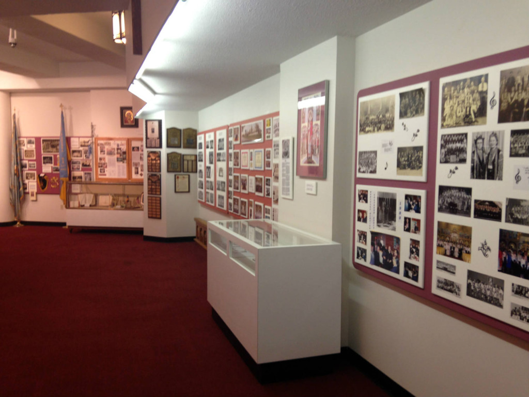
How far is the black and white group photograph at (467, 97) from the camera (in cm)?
231.4
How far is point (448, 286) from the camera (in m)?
2.441
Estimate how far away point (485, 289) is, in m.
2.215
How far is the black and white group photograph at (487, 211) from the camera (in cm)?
218.9
